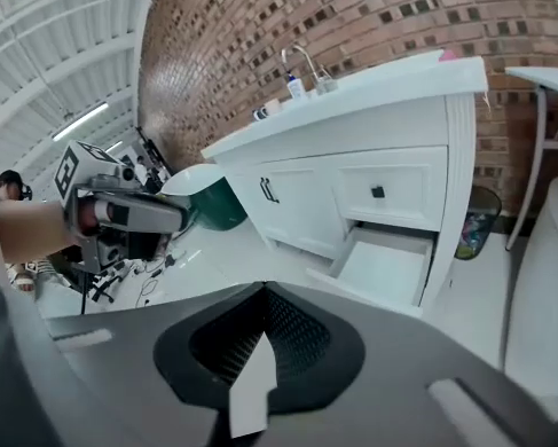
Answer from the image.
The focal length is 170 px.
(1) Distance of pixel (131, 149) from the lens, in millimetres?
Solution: 3635 millimetres.
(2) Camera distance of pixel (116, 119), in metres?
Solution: 2.788 metres.
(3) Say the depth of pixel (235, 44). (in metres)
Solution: 0.794 metres.
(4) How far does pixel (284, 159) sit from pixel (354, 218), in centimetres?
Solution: 30.3 centimetres.
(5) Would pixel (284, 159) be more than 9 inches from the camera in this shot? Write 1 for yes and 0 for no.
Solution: 1
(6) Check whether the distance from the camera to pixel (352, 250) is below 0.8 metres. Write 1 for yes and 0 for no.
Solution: 1
